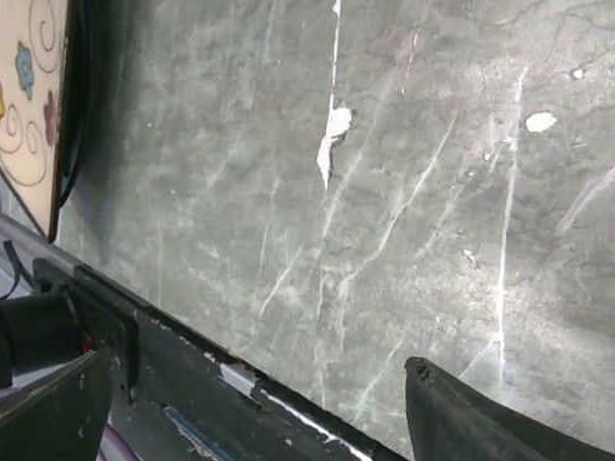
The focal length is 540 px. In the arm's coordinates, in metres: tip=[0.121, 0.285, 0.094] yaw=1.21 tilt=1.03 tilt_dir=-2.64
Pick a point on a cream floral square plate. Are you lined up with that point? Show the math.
Cream floral square plate: at (14, 30)
Going straight down, the gripper lands at: (436, 309)
Offset right in the picture ~ -0.335 m
Offset up in the picture ~ 0.137 m
Picture right, in the arm's axes = (cos(yaw), sin(yaw)) = (cos(1.21), sin(1.21)) = (0.353, 0.936)
Picture up, in the arm's axes = (-sin(yaw), cos(yaw)) = (-0.936, 0.353)
Move = offset right * picture right + offset up * picture up = -0.335 * (0.353, 0.936) + 0.137 * (-0.936, 0.353) = (-0.246, -0.265) m
Goal = tip + move = (0.121, 0.285) + (-0.246, -0.265) = (-0.125, 0.020) m
Length of the move = sqrt((-0.246)**2 + (-0.265)**2) = 0.362 m
Lined up (within 0.02 m)? 0.362 >= 0.02, so no
